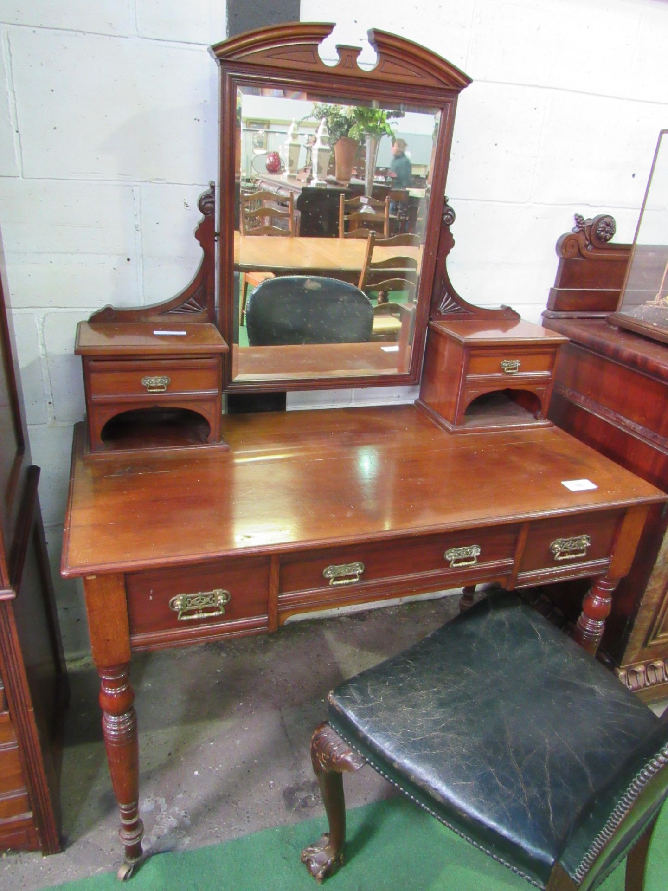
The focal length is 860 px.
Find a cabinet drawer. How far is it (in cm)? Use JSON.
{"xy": [396, 558], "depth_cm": 160.9}
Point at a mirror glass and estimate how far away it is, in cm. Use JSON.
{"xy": [328, 233], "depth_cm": 181.9}
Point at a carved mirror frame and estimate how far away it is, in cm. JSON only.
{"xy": [333, 81], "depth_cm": 172.1}
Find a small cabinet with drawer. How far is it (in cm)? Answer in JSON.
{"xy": [151, 385], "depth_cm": 168.2}
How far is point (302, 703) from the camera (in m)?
2.09
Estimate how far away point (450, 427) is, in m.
1.93
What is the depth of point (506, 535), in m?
1.67
